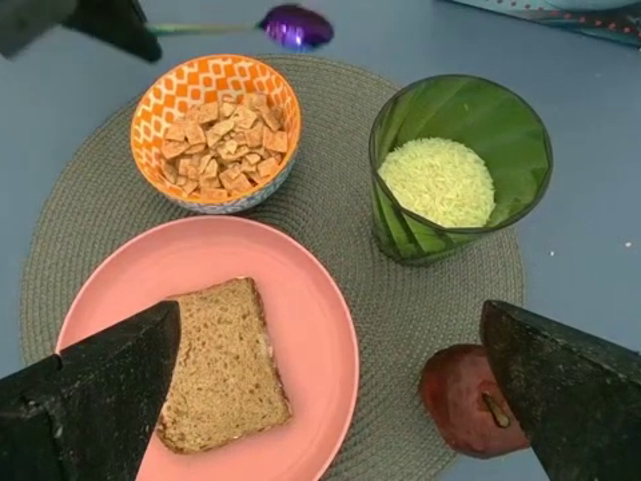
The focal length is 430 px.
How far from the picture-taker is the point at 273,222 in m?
0.326

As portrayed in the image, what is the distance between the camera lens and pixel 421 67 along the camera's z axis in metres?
0.372

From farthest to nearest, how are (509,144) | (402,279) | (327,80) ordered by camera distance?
(327,80), (402,279), (509,144)

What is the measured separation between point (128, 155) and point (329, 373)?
236mm

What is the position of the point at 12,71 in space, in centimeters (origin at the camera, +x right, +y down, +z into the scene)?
(-28.5, -15.7, 37.5)

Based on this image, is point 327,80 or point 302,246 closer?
point 302,246

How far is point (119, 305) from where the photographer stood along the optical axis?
0.953ft

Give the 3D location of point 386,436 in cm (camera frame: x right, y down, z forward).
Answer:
(4.2, 12.6, 28.1)

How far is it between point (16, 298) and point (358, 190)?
10.79 inches

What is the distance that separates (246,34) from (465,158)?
0.236 m

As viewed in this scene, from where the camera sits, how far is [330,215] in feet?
1.079

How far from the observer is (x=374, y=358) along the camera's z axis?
0.971 ft

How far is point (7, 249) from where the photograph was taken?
1.052 feet

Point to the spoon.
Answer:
(294, 26)

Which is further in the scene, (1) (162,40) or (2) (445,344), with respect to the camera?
(1) (162,40)

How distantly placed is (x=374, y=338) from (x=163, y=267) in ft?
0.514

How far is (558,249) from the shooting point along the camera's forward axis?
1.057ft

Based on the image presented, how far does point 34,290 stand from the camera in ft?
1.016
